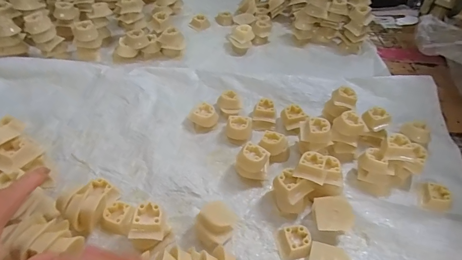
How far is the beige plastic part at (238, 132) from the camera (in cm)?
48.6
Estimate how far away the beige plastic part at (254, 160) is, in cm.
43.0
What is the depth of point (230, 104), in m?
0.51
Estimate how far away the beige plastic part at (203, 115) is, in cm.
50.0
